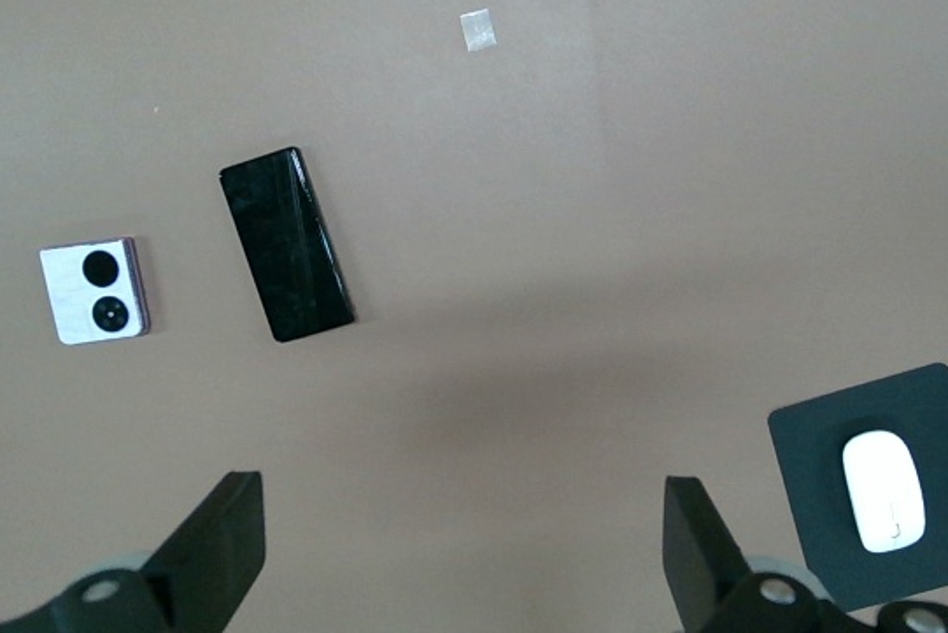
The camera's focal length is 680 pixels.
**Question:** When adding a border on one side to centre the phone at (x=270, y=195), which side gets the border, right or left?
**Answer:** left

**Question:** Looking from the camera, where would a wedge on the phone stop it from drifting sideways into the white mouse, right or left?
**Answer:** right

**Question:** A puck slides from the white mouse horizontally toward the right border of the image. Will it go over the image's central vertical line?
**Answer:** no

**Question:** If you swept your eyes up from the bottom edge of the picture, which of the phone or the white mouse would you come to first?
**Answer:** the white mouse

